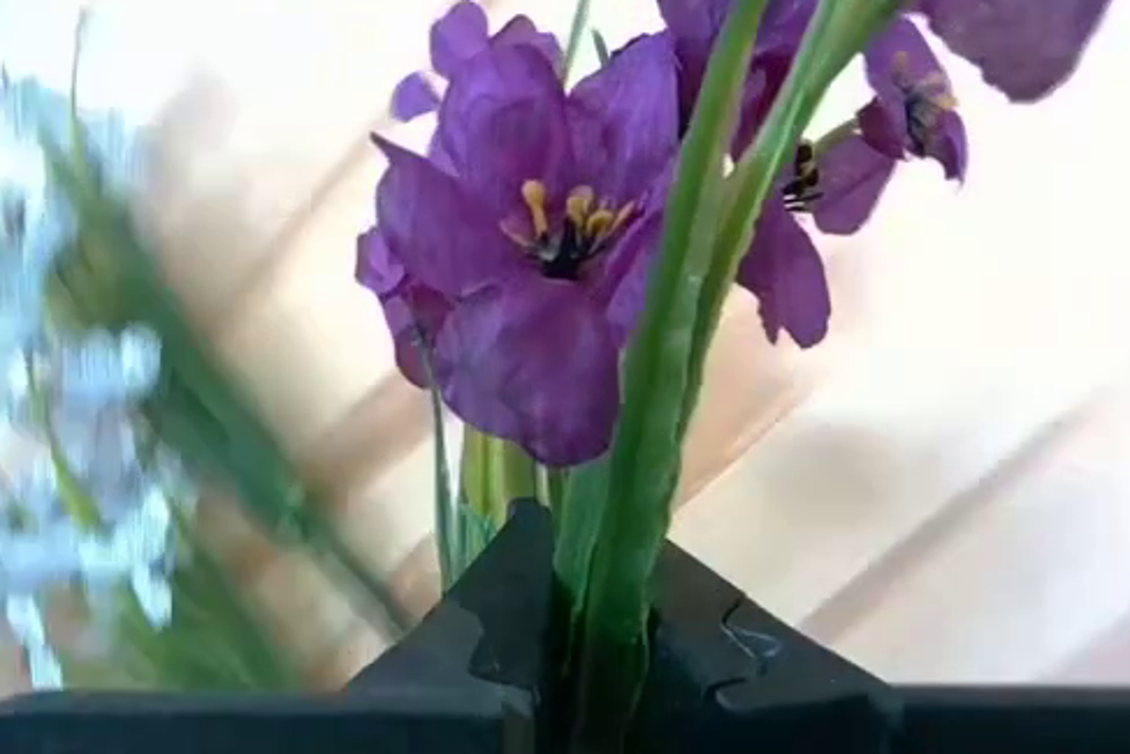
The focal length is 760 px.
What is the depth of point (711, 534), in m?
0.209
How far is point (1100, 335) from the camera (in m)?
0.185
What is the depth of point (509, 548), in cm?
8.8
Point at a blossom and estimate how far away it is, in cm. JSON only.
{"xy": [509, 247], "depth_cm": 8.8}
